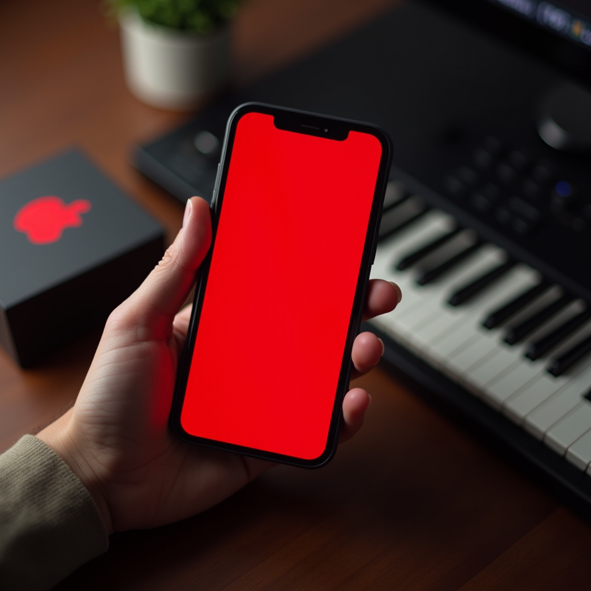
Teleop here, how wide is the smartphone so I can set the jaws in meters?
Answer:
~0.079 meters.
Estimate the distance from the camera to the black piano key at pixel (513, 305). In meters, please.
Answer:
~0.615 meters.
How far does the smartphone extend at its longest in meters?
Answer:
~0.165 meters.
